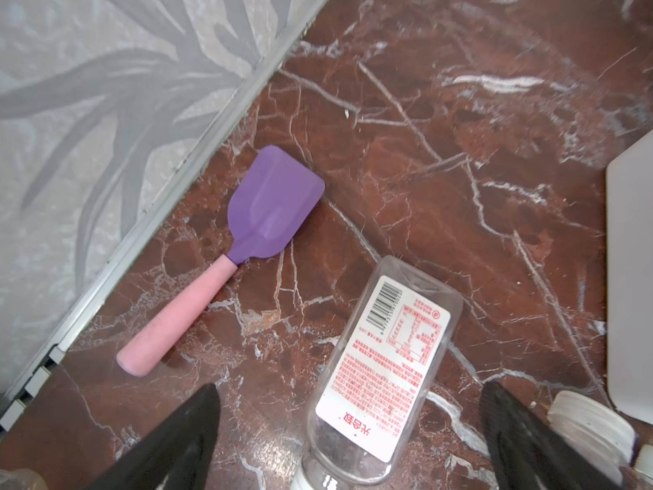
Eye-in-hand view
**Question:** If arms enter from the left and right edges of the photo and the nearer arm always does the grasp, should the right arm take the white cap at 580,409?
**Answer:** yes

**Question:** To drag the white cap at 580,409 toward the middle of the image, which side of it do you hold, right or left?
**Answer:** left

